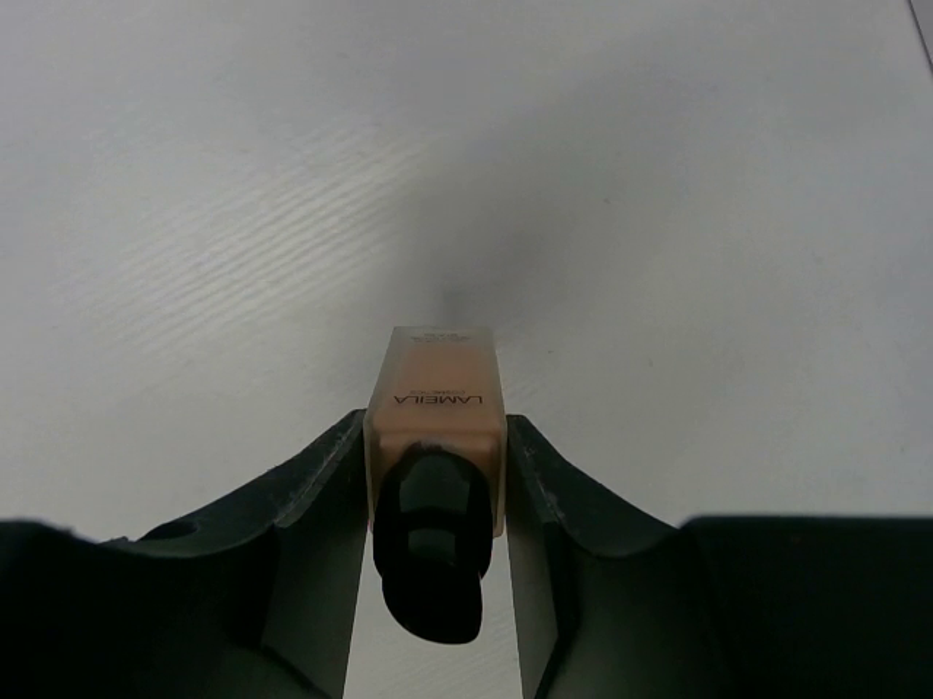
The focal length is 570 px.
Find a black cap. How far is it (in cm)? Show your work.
Position in the image: (432, 523)
Edge pixels: (424, 637), (439, 451)
Apparent size = sqrt((439 - 424)^2 + (637 - 451)^2) = 187 px
Physical size: about 3.5 cm
Depth = focal length * physical size / apparent size = 570 * 3.5 / 187 = 10.7 cm
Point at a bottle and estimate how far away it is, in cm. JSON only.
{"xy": [435, 415], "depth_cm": 12.6}
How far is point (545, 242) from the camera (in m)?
0.214
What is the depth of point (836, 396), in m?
0.242
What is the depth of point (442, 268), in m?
0.213
